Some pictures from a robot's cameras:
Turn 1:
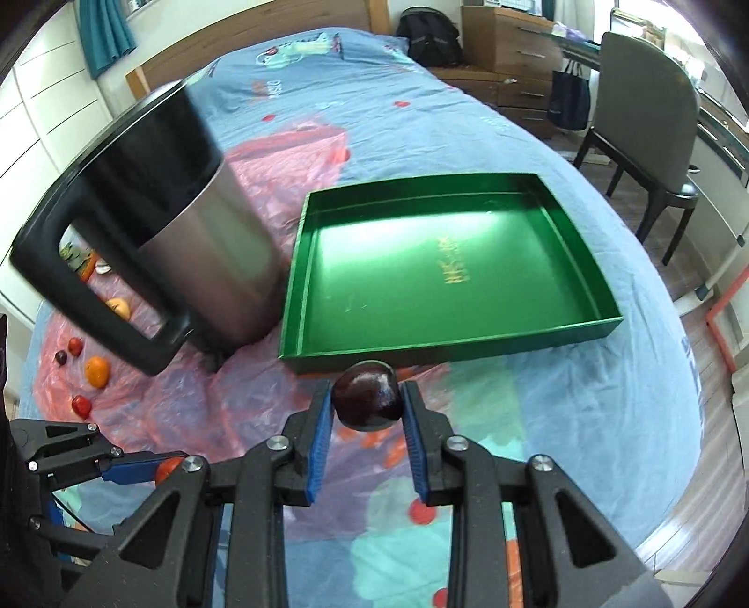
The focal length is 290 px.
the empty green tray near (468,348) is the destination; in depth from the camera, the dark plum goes farther
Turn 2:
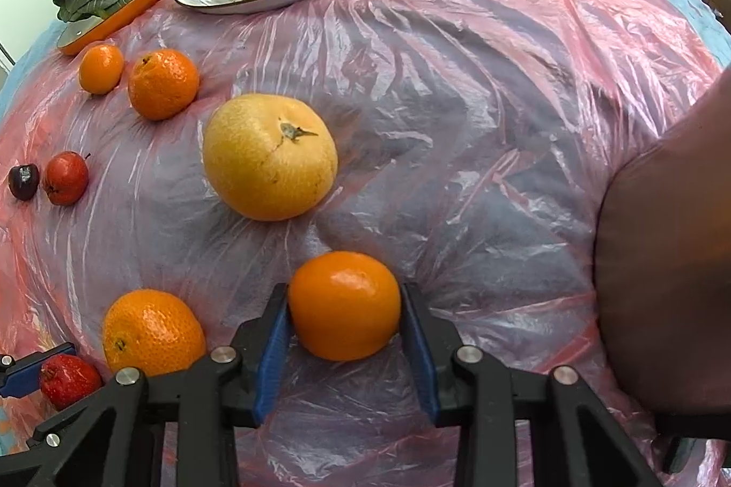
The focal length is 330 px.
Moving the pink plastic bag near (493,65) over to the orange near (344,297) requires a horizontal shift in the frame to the left.
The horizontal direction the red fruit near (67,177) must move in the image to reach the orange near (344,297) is right.
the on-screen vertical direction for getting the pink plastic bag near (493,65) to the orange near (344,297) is down
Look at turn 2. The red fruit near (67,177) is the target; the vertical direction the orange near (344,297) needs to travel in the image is up.
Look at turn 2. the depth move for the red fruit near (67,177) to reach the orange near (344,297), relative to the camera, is closer
